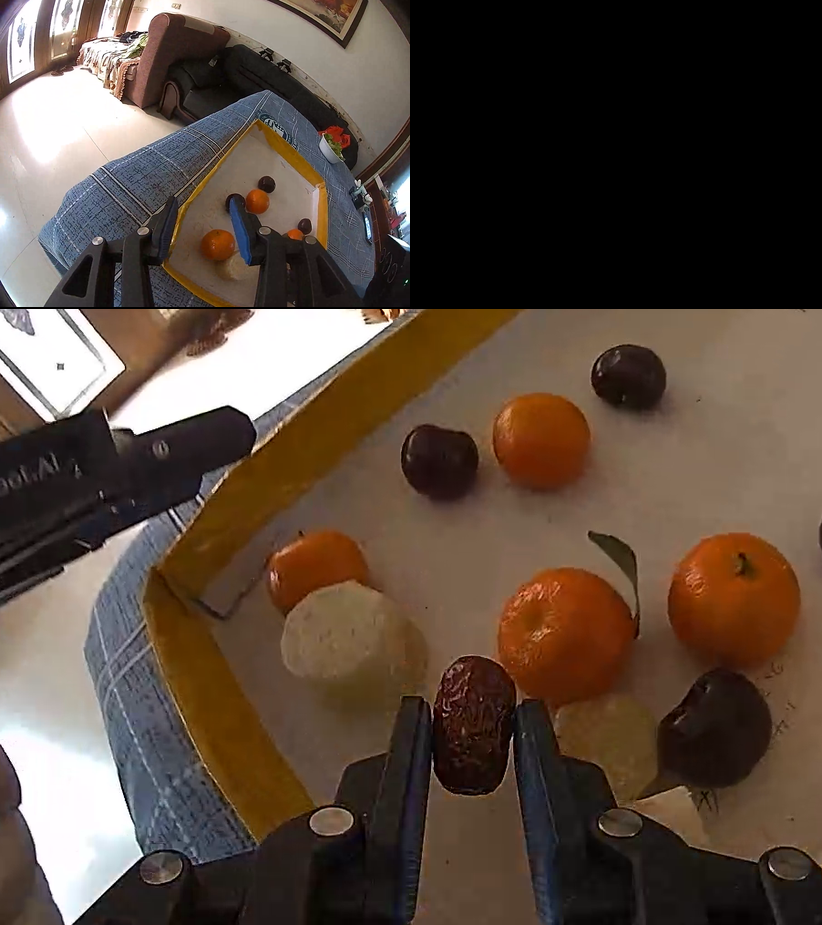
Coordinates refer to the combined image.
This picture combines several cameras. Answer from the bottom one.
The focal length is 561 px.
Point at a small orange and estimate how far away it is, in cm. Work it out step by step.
Position in the image: (317, 567)
Endpoints: (268, 583), (359, 549)
Apparent size = sqrt((359 - 268)^2 + (583 - 549)^2) = 97 px
Real size: about 3.3 cm
Distance = focal length * real size / apparent size = 561 * 3.3 / 97 = 19.1 cm
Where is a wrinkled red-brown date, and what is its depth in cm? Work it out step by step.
Position in the image: (471, 735)
Endpoints: (462, 795), (481, 656)
Apparent size = sqrt((481 - 462)^2 + (795 - 656)^2) = 140 px
Real size: about 3.0 cm
Distance = focal length * real size / apparent size = 561 * 3.0 / 140 = 12.0 cm
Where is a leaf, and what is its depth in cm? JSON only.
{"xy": [620, 559], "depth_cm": 17.3}
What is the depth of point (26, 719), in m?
1.370
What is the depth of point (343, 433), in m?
0.225
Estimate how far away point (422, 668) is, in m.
0.170
